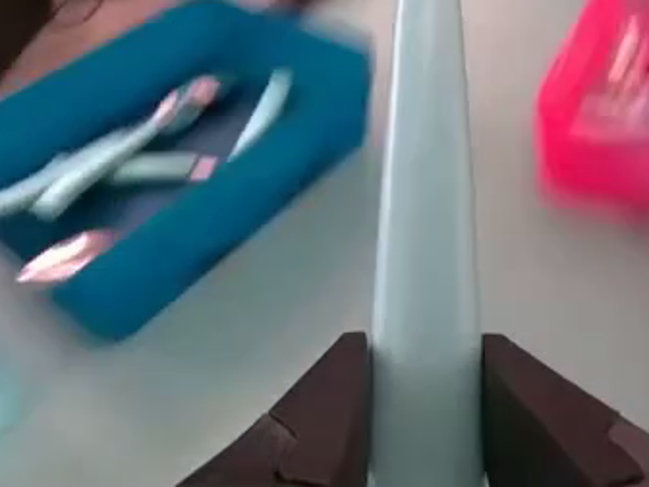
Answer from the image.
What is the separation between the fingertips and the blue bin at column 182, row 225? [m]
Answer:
0.264 meters
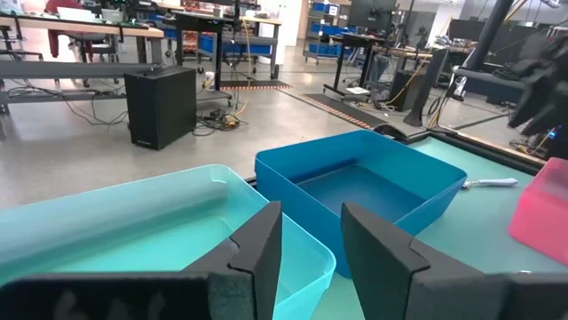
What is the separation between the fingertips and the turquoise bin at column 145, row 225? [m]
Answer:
0.269 meters
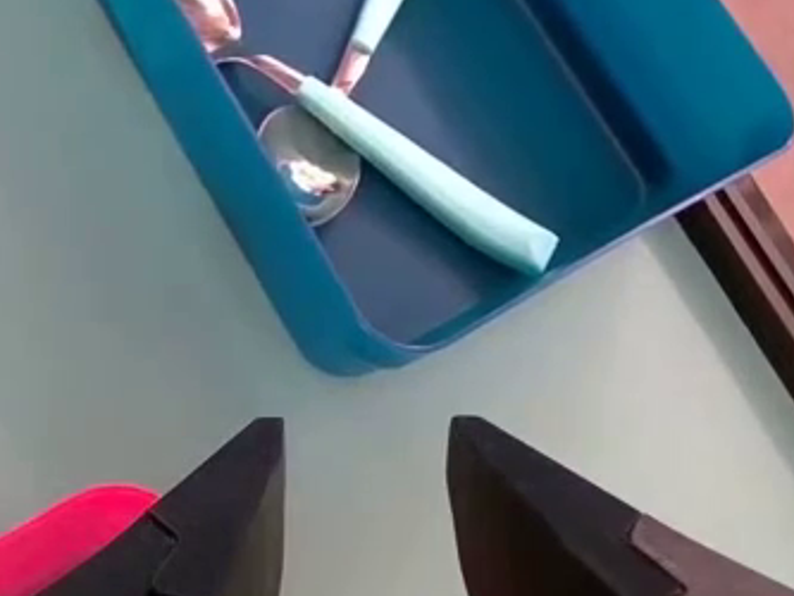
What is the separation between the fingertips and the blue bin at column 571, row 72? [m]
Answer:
0.277 meters
